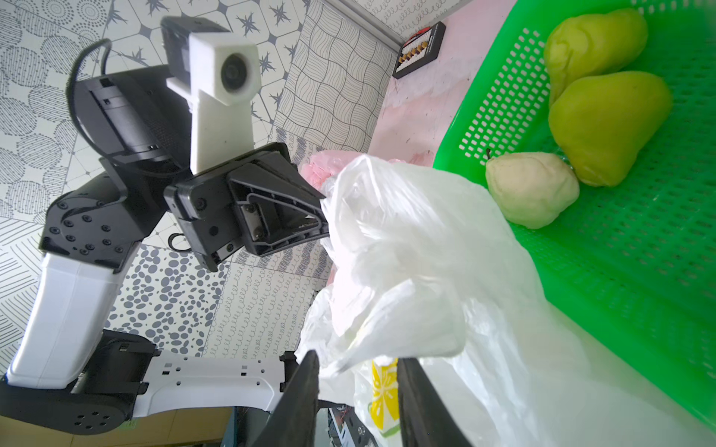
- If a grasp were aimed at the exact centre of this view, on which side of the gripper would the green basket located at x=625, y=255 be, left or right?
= right
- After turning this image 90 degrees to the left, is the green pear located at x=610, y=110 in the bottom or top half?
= top
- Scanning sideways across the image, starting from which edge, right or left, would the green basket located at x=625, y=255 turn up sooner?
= right
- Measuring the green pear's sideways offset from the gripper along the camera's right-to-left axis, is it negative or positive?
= negative
